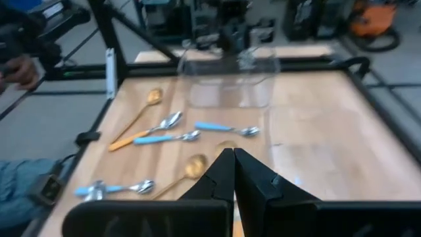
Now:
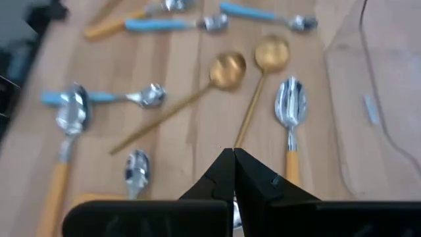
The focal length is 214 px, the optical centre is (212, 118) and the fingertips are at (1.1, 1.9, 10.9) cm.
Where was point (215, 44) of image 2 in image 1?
[190, 150]
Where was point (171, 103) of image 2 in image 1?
[158, 190]
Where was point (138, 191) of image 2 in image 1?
out of view
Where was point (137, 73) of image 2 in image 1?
[138, 171]
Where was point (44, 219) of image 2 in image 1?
out of view
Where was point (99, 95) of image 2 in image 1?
[112, 187]
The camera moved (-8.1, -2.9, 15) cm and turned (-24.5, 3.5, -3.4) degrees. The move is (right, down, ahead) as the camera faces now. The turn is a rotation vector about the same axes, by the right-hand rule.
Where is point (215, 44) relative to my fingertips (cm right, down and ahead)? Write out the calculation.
Same point in image 1: (190, 150)
Lens distortion: small
Corrected for the turn = (190, 150) rotated by (24.5, -3.5, 3.4) degrees = (177, 55)
Parallax in x = 177 - 215 = -38 px
Pixels from centre = 177 - 212 = -35 px
Depth = (focal length * move right - pixels from centre * move ahead) / parallax = (214 * (-8.1) - (-35) * 15) / (-38) = (-1733.4 - (-525)) / (-38) = -1208.4 / (-38) = 31.8 cm
Right of the camera = (x - centre x) * depth / focal length = (215 - 212) * 31.8 / 214 = 0.4 cm
Down from the camera = (y - centre y) * depth / focal length = (44 - 118) * 31.8 / 214 = -11.0 cm
From the fingertips = (right, down, depth) - fingertips = (0.4, -11.0, 31.8) - (1.1, 1.9, 10.9) = (-0.7, -12.9, 20.9) cm
Between the fingers? no
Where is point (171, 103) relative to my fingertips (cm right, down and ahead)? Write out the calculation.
Same point in image 1: (158, 190)
Lens distortion: small
Corrected for the turn = (158, 190) rotated by (24.5, -3.5, 3.4) degrees = (145, 93)
Parallax in x = 145 - 171 = -26 px
Pixels from centre = 145 - 212 = -67 px
Depth = (focal length * move right - pixels from centre * move ahead) / parallax = (214 * (-8.1) - (-67) * 15) / (-26) = (-1733.4 - (-1005)) / (-26) = -728.4 / (-26) = 28.0 cm
Right of the camera = (x - centre x) * depth / focal length = (171 - 212) * 28.0 / 214 = -5.4 cm
Down from the camera = (y - centre y) * depth / focal length = (103 - 118) * 28.0 / 214 = -2.0 cm
From the fingertips = (right, down, depth) - fingertips = (-5.4, -2.0, 28.0) - (1.1, 1.9, 10.9) = (-6.5, -3.9, 17.1) cm
Between the fingers? no
